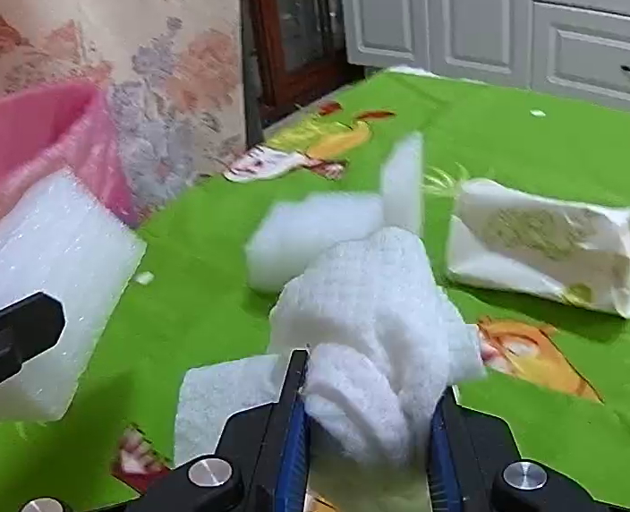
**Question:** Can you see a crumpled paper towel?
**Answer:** yes

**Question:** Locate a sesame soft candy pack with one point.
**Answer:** This photo doesn't show any sesame soft candy pack.

